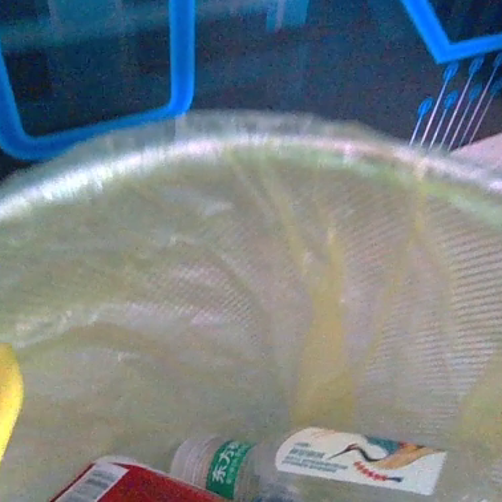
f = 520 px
Is 7 cm more than the distance from the fingertips to the white-labelled bottle located at column 334, row 460? (Y/N) Answer: N
